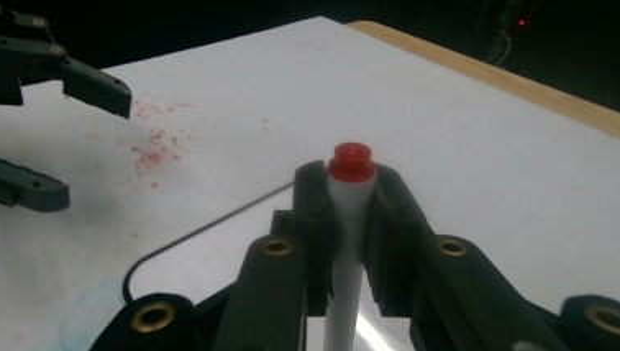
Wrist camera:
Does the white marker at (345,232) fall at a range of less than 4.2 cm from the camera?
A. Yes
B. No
B
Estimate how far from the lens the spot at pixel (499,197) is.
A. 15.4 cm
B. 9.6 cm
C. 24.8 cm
C
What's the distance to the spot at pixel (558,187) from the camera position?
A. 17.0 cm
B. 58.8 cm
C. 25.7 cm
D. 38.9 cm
C
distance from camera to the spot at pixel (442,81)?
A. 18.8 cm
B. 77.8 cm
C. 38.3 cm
C
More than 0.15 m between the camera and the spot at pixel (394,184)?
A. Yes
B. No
B
